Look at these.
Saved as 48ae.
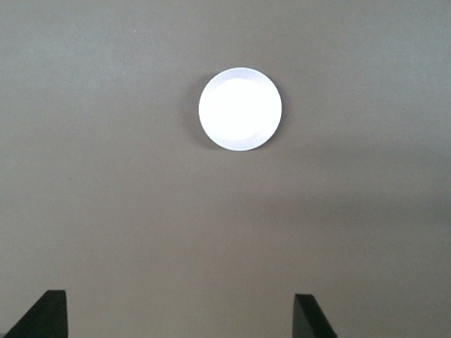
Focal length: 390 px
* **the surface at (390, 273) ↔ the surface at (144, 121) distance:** 47.6 centimeters
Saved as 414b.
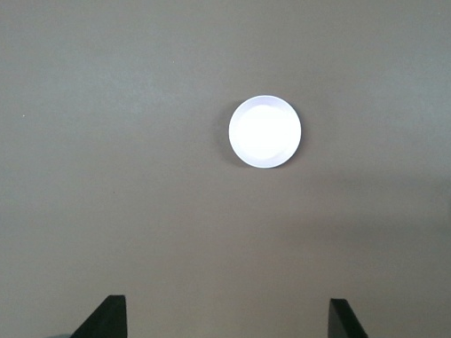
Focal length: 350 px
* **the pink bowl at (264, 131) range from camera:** 60.7 centimeters
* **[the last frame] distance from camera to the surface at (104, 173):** 64.4 centimeters
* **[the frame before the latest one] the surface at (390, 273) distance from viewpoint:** 65.2 centimeters
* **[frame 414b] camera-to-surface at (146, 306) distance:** 66.9 centimeters
